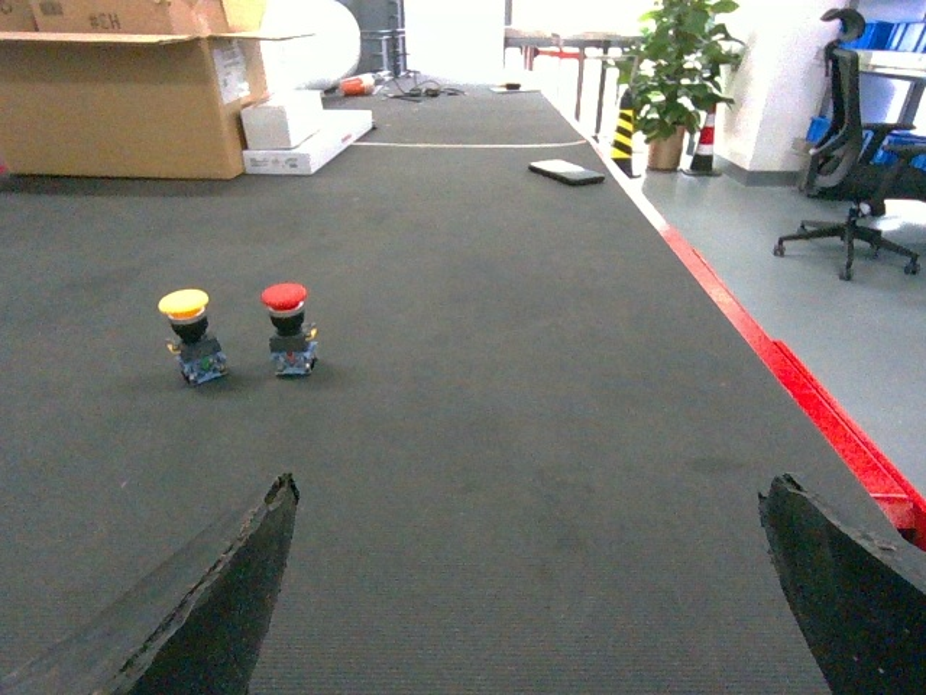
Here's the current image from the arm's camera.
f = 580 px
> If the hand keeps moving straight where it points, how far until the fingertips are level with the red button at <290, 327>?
37.0 centimetres along the approach axis.
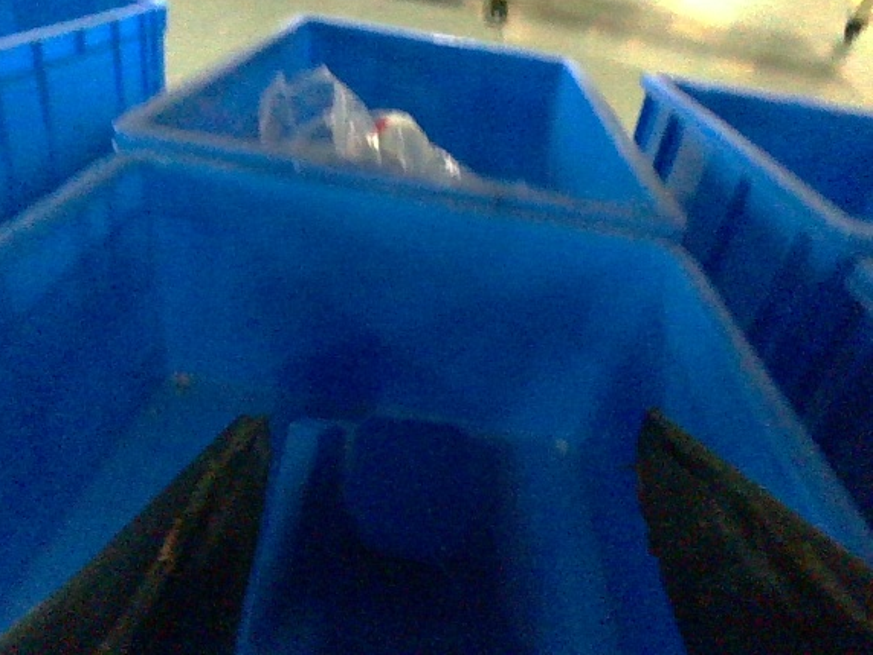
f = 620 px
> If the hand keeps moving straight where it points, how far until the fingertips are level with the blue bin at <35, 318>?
15.5 centimetres along the approach axis.
